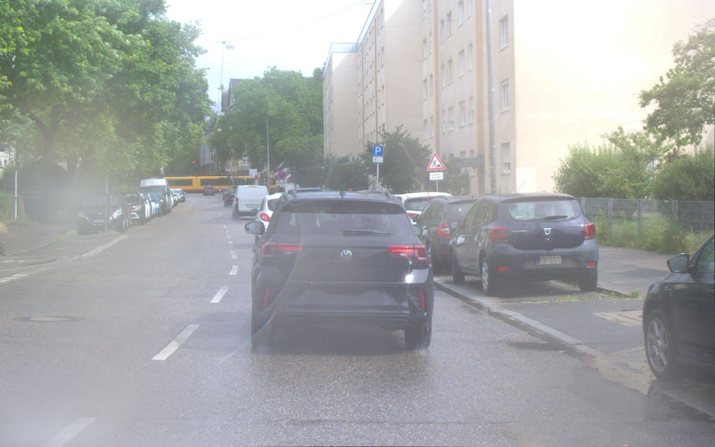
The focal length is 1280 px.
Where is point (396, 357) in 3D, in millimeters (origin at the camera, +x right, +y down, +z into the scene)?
(380, 1252, 11636)

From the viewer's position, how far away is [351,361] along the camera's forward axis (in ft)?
38.4

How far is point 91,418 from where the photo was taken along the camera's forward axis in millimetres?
8626

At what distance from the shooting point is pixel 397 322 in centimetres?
1149

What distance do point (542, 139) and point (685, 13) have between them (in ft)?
26.2

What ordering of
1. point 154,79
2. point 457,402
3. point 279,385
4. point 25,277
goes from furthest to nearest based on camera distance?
1. point 154,79
2. point 25,277
3. point 279,385
4. point 457,402

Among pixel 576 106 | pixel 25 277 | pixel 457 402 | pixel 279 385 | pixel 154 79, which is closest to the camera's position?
pixel 457 402

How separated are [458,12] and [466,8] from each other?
410cm

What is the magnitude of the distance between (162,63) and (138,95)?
271 centimetres

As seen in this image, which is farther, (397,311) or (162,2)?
(162,2)

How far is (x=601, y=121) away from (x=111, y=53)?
24573 millimetres

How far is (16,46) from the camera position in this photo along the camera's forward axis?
115 feet

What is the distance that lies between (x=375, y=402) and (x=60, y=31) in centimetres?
2723

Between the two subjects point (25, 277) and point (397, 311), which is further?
point (25, 277)

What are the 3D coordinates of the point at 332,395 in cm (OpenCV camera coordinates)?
(-17, 132, 964)

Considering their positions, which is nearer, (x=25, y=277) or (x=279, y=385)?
(x=279, y=385)

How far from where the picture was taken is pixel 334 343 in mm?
11510

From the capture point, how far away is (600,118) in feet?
177

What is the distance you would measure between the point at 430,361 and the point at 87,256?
702 inches

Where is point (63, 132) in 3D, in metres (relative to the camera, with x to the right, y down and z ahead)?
(-14.61, -4.32, 63.82)

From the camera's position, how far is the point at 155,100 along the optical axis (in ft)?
190

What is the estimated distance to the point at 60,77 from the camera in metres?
35.0

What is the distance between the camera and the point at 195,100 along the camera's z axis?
198 feet
